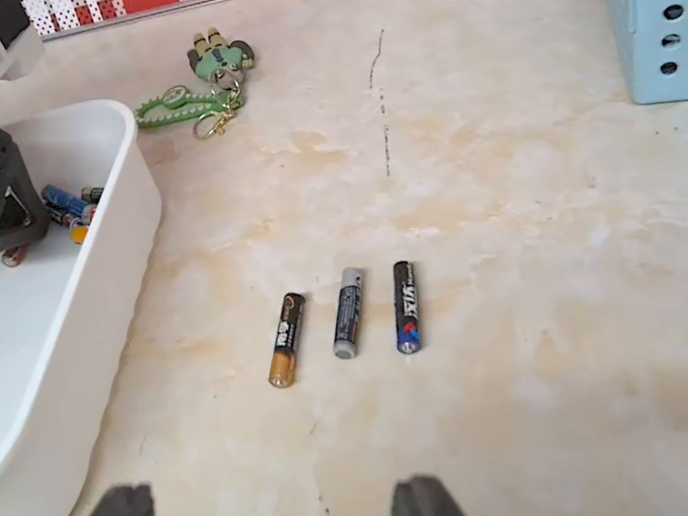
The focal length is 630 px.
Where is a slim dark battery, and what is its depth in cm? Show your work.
Pixel: (400, 271)
Edge pixels: (403, 261), (409, 354)
Apparent size = √((409 - 403)² + (354 - 261)²) = 93 px
Physical size ≈ 4.3 cm
Depth = focal length · physical size / apparent size = 630 · 4.3 / 93 = 29.1 cm
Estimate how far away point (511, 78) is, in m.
0.382
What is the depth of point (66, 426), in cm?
26.2
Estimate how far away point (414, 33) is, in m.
0.448
